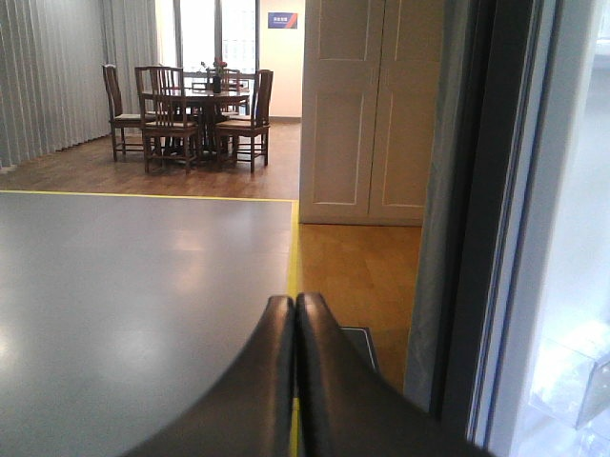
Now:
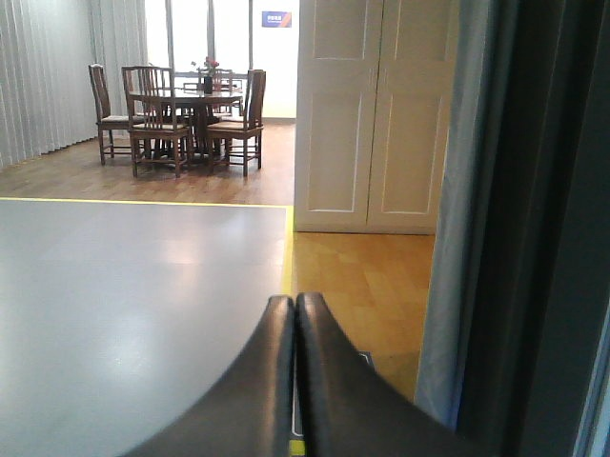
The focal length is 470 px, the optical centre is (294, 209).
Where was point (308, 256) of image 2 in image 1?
[312, 245]
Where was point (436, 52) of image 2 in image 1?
[433, 54]
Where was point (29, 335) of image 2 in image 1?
[57, 312]
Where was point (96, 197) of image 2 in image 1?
[111, 191]
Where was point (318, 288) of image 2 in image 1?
[322, 274]
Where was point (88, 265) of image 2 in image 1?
[107, 252]
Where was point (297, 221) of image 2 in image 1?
[303, 213]
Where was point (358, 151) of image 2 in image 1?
[360, 147]
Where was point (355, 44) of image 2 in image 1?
[357, 46]
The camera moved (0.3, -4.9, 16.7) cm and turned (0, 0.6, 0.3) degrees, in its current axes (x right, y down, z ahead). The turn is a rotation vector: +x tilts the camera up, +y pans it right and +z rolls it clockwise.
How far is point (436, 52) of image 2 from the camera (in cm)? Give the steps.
In image 1: (433, 54)
Lens distortion: small
Without the rotation = (433, 54) rotated by (0, -0.6, -0.3) degrees = (427, 54)
Disparity in x = 427 - 436 = -9 px, too small to triangulate
Estimated depth ≈ 265.3 cm
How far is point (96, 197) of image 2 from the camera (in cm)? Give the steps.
In image 1: (111, 191)
Lens distortion: small
Without the rotation = (111, 191) rotated by (0, -0.6, -0.3) degrees = (105, 192)
Disparity in x = 105 - 96 = 9 px, too small to triangulate
Estimated depth ≈ 371.4 cm
